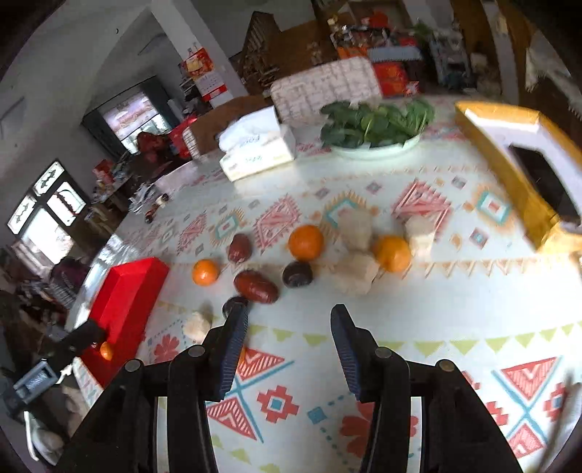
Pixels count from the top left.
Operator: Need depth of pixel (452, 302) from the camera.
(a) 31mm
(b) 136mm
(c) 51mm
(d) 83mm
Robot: b
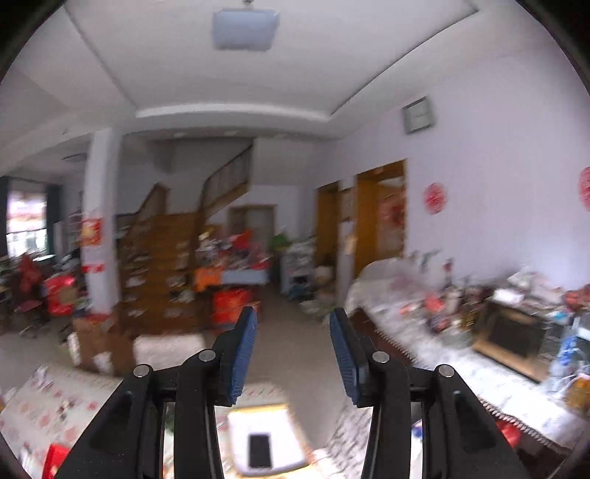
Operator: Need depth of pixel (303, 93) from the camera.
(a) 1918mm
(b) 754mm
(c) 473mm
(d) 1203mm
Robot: a
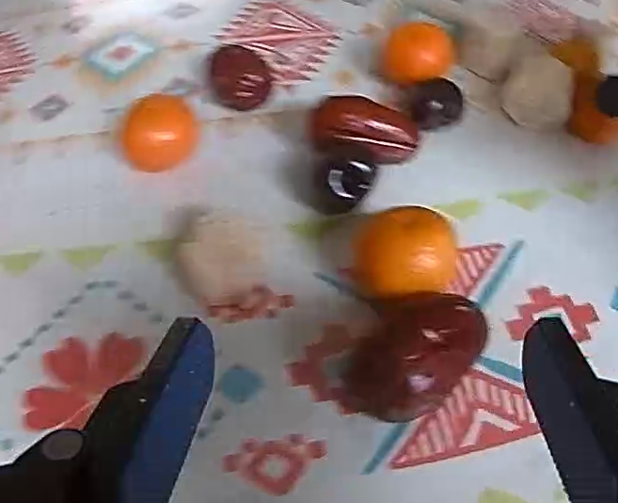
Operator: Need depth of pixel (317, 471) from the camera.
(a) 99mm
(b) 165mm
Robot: b
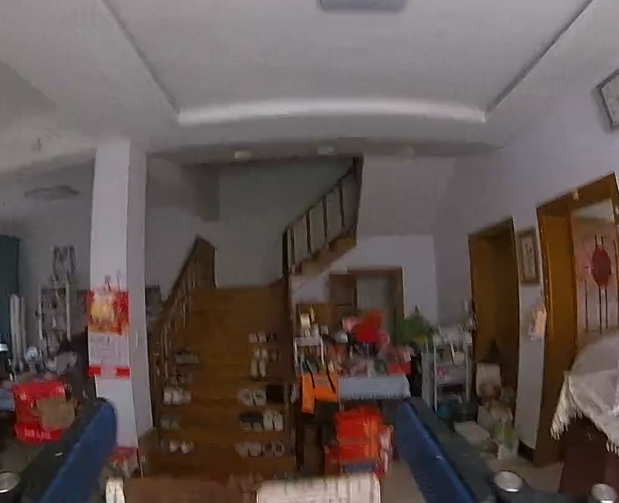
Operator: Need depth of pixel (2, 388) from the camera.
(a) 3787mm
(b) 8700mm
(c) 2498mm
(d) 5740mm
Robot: c
